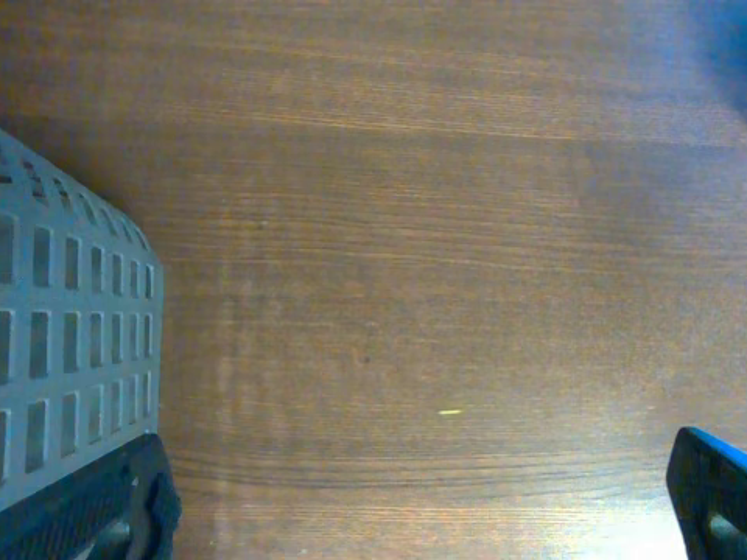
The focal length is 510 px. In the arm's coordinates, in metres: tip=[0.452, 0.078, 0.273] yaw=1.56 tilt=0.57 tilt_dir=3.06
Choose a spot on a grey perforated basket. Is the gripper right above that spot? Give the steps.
Grey perforated basket: at (42, 271)
Spot straight below the gripper: (405, 369)
Offset right in the image: about -0.148 m
Offset up in the image: about 0.049 m
Image right, in the arm's axes = (cos(yaw), sin(yaw)) = (cos(1.56), sin(1.56)) = (0.011, 1.000)
Image up, in the arm's axes = (-sin(yaw), cos(yaw)) = (-1.000, 0.011)
Move = offset right * image right + offset up * image up = -0.148 * (0.011, 1.000) + 0.049 * (-1.000, 0.011) = (-0.051, -0.147) m
Target = tip + move = (0.452, 0.078) + (-0.051, -0.147) = (0.401, -0.069) m
Distance to move = sqrt((-0.051)^2 + (-0.147)^2) = 0.156 m
Lined up (within 0.02 m)? 0.156 >= 0.02, so no
